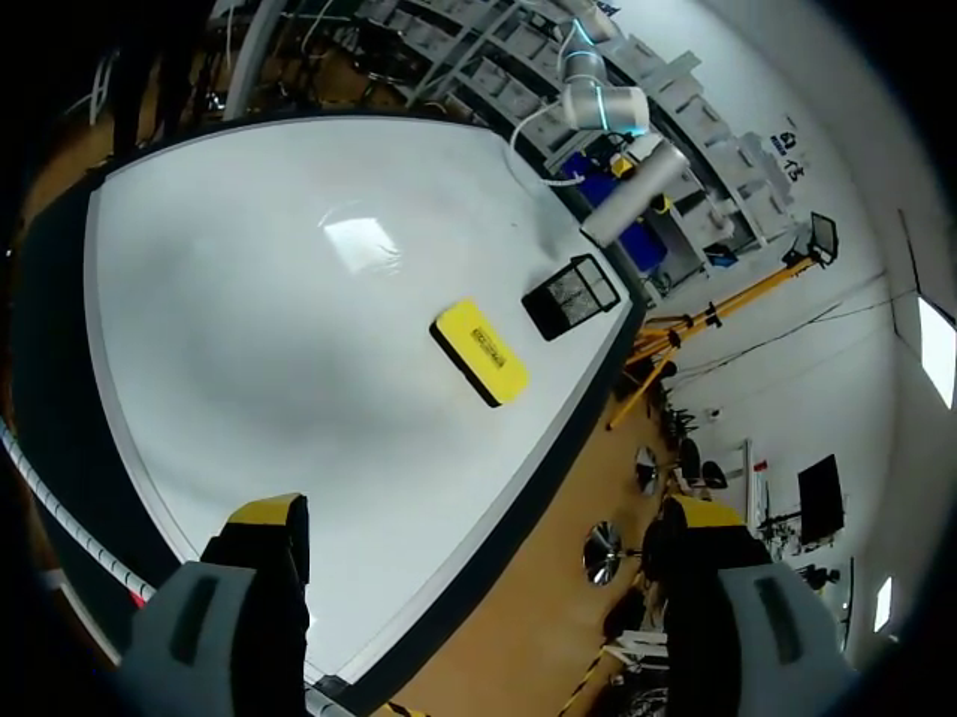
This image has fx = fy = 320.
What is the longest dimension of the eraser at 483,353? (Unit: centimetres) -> 11.3 cm
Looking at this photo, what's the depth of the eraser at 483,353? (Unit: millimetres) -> 312 mm
